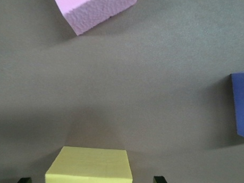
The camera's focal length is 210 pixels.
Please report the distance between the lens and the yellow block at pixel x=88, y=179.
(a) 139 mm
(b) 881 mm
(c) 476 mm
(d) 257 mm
(a) 139 mm
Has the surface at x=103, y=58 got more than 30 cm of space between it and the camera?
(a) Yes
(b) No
(b) No
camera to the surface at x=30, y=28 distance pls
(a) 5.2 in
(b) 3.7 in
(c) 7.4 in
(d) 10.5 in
(c) 7.4 in
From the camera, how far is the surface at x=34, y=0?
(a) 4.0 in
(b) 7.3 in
(b) 7.3 in
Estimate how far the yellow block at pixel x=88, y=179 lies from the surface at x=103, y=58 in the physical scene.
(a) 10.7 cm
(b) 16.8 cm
(a) 10.7 cm
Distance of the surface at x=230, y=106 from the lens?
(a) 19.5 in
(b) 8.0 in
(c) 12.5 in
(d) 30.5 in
(b) 8.0 in
